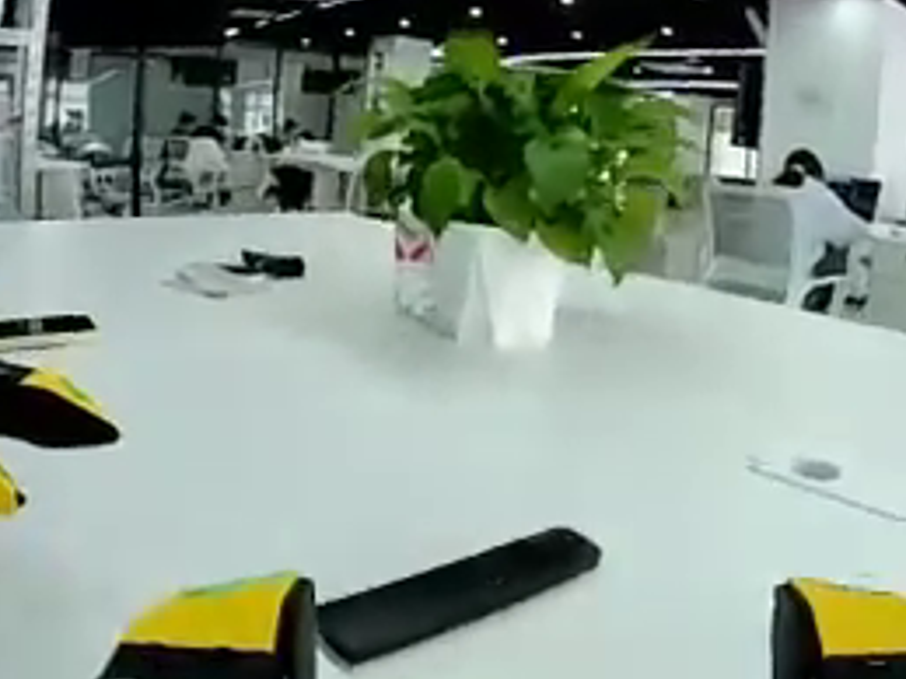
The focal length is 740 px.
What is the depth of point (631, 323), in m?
0.968
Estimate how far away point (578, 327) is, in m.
0.924
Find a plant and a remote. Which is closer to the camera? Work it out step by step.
Plant: at (554, 155), depth ≈ 66.6 cm
Remote: at (390, 617), depth ≈ 28.6 cm
Comparison: 28.6 < 66.6
Closer to the camera: remote
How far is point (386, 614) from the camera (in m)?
0.288
